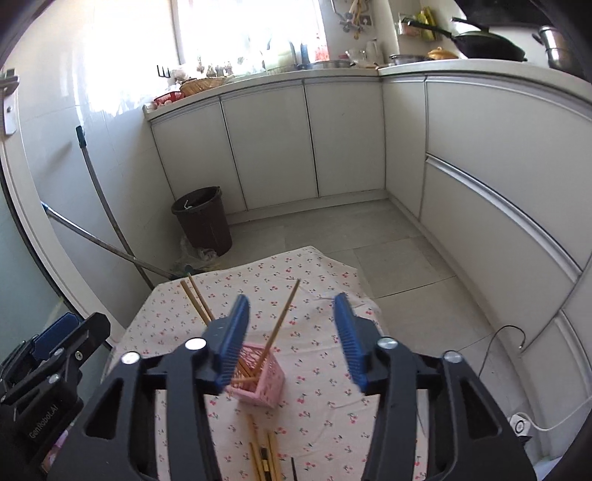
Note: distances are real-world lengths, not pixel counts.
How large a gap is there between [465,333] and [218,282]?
2.548 ft

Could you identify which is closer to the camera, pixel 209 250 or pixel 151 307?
pixel 151 307

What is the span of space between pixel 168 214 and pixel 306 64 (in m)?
1.177

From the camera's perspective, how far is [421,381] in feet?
0.206

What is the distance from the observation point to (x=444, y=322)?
0.603 m

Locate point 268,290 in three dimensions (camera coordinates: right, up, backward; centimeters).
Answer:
(-5.4, -10.2, -50.4)

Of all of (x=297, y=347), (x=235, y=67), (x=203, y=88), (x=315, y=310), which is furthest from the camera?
(x=235, y=67)

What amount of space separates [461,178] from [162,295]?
0.976 m

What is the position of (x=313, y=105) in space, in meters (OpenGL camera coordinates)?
(0.103, 0.668, -0.945)

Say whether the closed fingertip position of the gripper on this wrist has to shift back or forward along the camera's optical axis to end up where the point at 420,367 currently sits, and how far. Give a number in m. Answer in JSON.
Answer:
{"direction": "back", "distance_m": 0.063}

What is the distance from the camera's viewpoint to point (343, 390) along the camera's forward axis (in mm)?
302

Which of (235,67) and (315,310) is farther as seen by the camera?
(235,67)

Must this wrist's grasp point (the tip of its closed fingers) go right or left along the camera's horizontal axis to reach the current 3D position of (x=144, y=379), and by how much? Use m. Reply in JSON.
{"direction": "left", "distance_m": 0.055}

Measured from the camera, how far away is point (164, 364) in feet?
0.227

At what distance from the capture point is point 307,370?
342 millimetres

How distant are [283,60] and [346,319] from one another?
156.6 cm

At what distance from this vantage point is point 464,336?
535 mm

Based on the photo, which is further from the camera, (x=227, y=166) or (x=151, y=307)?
(x=227, y=166)

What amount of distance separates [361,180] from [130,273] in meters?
1.214

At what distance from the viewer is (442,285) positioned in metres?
0.723

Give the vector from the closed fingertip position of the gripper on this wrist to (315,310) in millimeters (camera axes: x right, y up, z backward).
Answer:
(46, -93, -306)

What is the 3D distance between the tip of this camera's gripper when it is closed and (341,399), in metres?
0.271

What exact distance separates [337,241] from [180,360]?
1.021 metres

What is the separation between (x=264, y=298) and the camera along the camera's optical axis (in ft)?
1.589

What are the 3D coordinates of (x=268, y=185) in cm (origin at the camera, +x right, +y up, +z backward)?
(-12.7, 31.3, -117.8)

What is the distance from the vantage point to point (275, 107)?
942 millimetres

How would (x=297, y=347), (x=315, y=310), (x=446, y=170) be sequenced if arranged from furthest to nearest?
1. (x=446, y=170)
2. (x=315, y=310)
3. (x=297, y=347)
